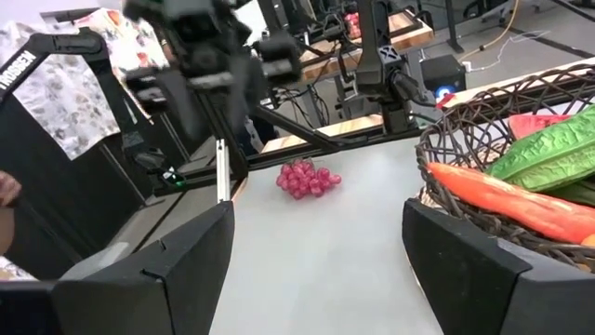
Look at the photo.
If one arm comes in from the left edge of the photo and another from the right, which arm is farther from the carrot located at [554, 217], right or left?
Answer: left
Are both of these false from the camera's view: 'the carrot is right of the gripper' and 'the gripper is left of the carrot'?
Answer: no
